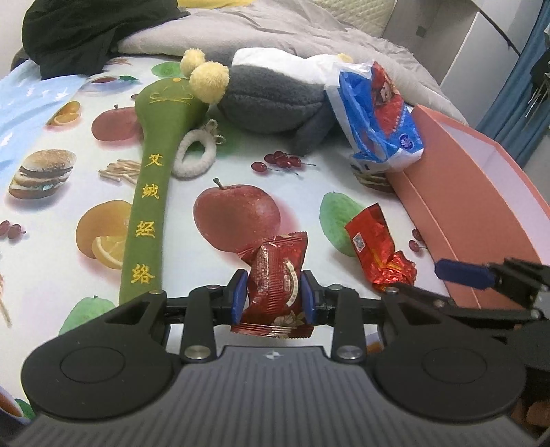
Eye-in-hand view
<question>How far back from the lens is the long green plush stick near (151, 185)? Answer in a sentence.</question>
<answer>As far as I can tell, the long green plush stick near (151, 185) is 20.2 centimeters from the camera.</answer>
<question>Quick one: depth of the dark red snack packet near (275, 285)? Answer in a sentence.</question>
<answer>The photo places the dark red snack packet near (275, 285) at a depth of 14.3 centimeters.</answer>
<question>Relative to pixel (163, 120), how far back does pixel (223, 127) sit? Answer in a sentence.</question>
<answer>Measured from the camera, pixel (223, 127) sits behind pixel (163, 120) by 8.1 centimeters.</answer>
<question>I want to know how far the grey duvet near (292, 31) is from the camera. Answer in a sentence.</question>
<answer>The photo places the grey duvet near (292, 31) at a depth of 63.8 centimeters.</answer>
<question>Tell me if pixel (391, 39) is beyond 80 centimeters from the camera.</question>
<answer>Yes</answer>
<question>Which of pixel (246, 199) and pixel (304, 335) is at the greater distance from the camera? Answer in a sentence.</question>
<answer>Between pixel (304, 335) and pixel (246, 199), the one that lies farther from the camera is pixel (246, 199).</answer>
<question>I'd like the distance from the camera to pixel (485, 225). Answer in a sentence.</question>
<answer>Along the camera's viewing axis, pixel (485, 225) is 20.4 centimeters out.</answer>
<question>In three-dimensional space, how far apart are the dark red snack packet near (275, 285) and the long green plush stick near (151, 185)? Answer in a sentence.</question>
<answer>The dark red snack packet near (275, 285) and the long green plush stick near (151, 185) sit about 13.7 centimeters from each other.</answer>
